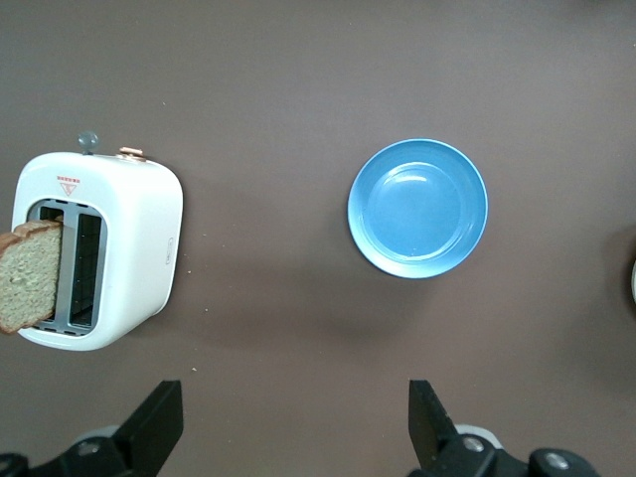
- delta to the blue plate seen at (417, 208) (gripper frame): 0.150 m right, 0.077 m up and 0.406 m forward
- fingertip offset to the toaster seen at (120, 249): 0.210 m left, 0.032 m up and 0.259 m forward
